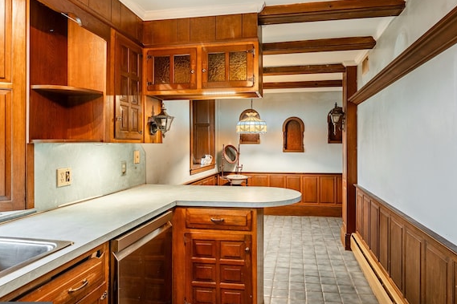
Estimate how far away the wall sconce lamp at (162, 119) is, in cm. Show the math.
Edge pixels: (162, 101), (162, 135)
Real span ~ 30.3 cm
Apparent span = 135 - 101 = 34 px
Focal length ~ 290 px
Depth = focal length * real span / apparent span = 290 * 30.3 / 34 = 258.4 cm
